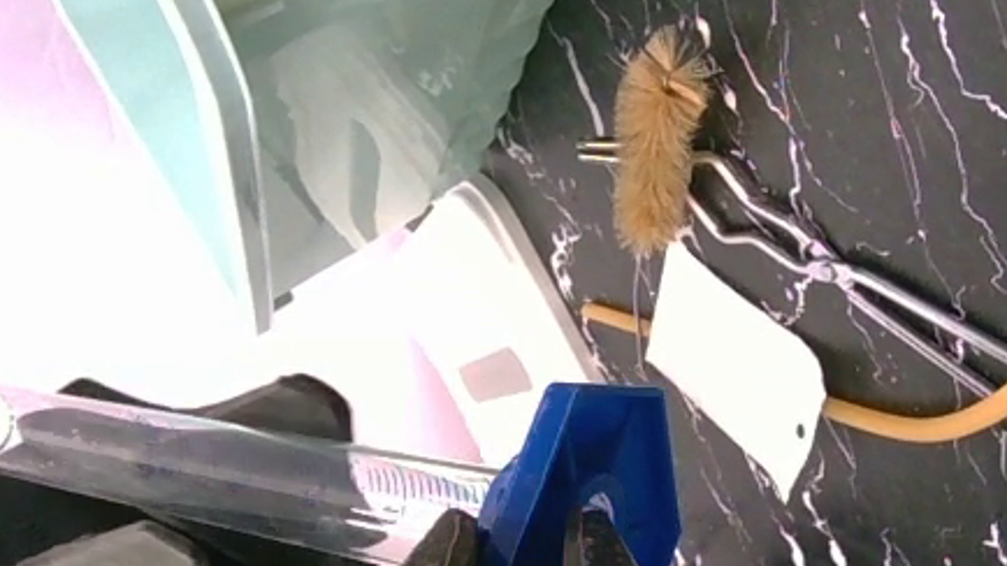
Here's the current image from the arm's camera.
Input: If the items were listed from top to bottom as they appear in the image, would the blue cap at (629, 453) come after the brown brush at (664, 142)?
Output: yes
Input: Pushed sideways the long way to the frame's border, which border does the white packet at (734, 367) hit, right or left?
Output: left
Input: If the items were numbered upward starting from the bottom of the picture, which of the white packet at (734, 367) or the blue cap at (629, 453) gets the smaller number?
Output: the blue cap
Input: If pixel size alone were used to judge real size, would that method underestimate or overestimate the brown brush at (664, 142) relative to the blue cap at (629, 453)?
Output: underestimate
Input: Which side of the white packet at (734, 367) do I nudge, left or right, so it ends up closer to the middle of the image?
Output: right
Input: If the white packet at (734, 367) were perfectly sharp in this shot, would any blur on the blue cap at (629, 453) come from it being in front of the focus or behind the focus?
Output: in front of the focus
